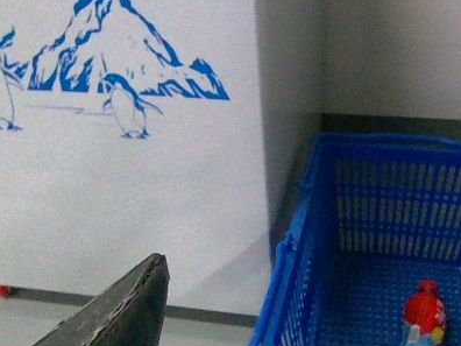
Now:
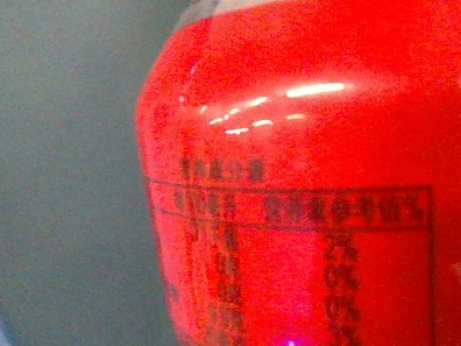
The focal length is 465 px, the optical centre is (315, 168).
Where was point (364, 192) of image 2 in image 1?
out of view
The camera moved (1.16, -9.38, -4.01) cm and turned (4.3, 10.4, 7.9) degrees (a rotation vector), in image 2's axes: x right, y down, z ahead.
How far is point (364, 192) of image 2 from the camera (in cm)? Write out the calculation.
In image 1: out of view, so can't triangulate
Depth ≈ 5.8 cm
